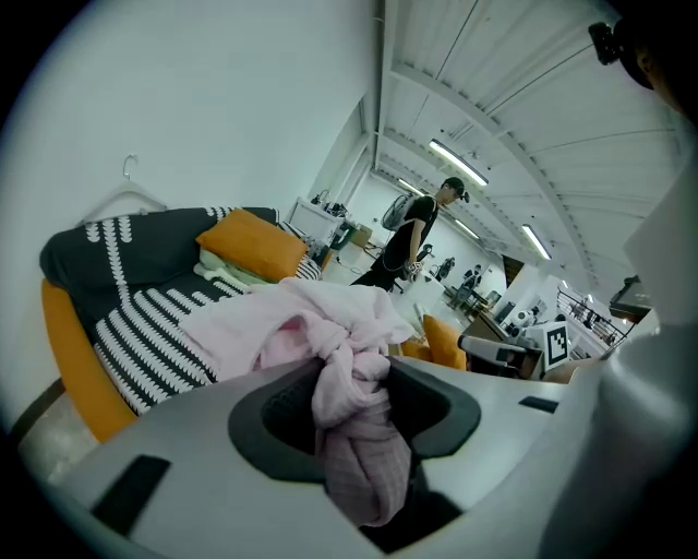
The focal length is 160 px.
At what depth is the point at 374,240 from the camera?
5001mm

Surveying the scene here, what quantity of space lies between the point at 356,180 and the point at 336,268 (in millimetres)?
2798

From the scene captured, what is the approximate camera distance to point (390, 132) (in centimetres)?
278.2

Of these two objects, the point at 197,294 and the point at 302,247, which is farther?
the point at 302,247

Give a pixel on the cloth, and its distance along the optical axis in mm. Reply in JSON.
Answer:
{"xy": [296, 329], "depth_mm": 113}

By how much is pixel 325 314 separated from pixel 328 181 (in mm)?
3373

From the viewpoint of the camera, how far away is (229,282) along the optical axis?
0.721 metres

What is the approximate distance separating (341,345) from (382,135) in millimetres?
4191

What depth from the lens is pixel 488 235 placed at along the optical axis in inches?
166.55

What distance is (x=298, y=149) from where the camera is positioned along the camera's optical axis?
1.175 metres

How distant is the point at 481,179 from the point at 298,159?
2860mm

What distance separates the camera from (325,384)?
9.2 cm

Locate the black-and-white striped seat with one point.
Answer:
(153, 340)

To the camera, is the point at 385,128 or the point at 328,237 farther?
the point at 385,128

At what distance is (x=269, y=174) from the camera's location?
1.053m

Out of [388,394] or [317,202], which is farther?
[317,202]

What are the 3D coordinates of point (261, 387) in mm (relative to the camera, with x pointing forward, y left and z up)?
(66, 43, -53)

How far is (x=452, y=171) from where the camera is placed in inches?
117.37

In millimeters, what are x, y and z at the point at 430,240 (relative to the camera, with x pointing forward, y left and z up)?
(4334, -2273, 1063)
